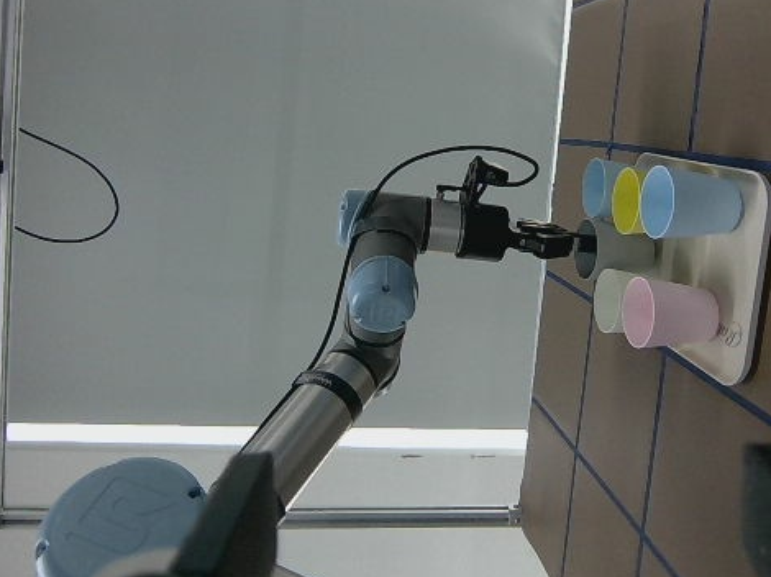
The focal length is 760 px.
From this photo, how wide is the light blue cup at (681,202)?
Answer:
2.7 inches, roughly.
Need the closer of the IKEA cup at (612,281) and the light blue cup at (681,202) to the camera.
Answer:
That would be the light blue cup.
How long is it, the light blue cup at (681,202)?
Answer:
Roughly 3.9 inches.
